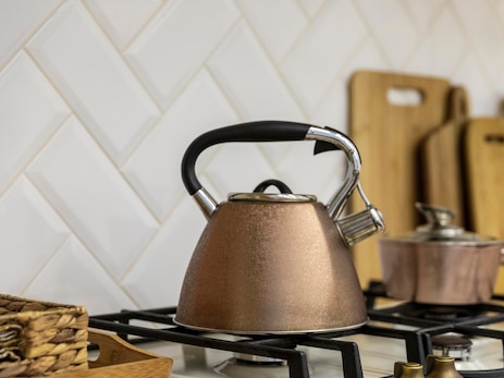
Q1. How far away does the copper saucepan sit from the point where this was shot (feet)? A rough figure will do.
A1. ~7ft

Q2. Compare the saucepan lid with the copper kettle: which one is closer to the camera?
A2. the copper kettle

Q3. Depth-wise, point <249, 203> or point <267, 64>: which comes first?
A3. point <249, 203>

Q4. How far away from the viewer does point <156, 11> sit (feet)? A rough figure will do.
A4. ~7ft

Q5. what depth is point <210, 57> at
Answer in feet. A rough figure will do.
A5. ~7ft

